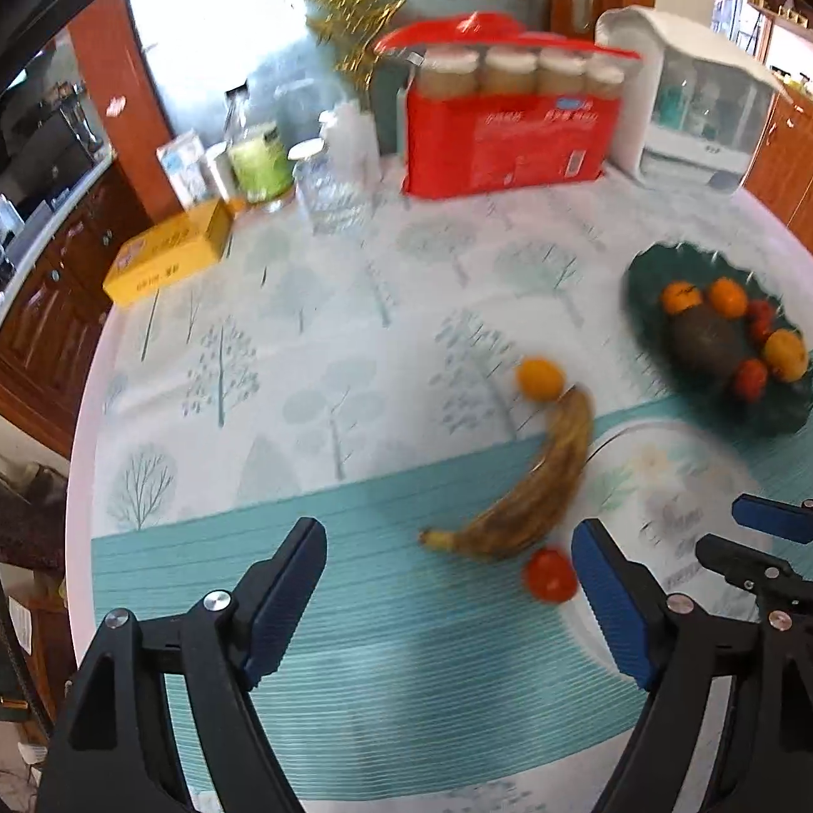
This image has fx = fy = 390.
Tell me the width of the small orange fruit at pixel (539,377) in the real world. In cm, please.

~3.8 cm.

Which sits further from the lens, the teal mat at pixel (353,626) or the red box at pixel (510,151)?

The red box.

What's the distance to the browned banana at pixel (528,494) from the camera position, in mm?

~225 mm.

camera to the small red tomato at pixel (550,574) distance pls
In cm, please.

~21.0 cm.

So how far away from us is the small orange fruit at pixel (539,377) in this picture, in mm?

~269 mm.

